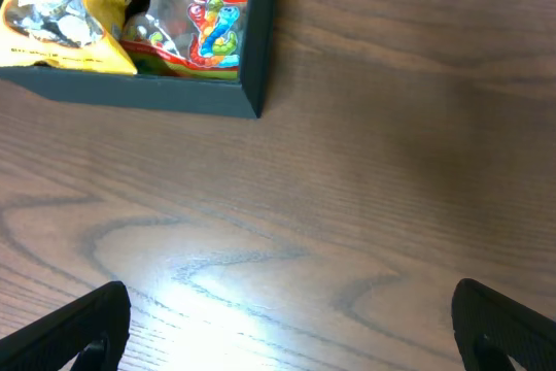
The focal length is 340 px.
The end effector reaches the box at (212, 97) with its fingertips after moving 57 millimetres to the left, 25 millimetres up and 188 millimetres forward.
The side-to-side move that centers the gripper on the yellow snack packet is 167 millimetres to the left.
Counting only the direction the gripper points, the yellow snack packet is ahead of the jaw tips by 192 millimetres.
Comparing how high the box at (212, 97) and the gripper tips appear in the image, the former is higher.
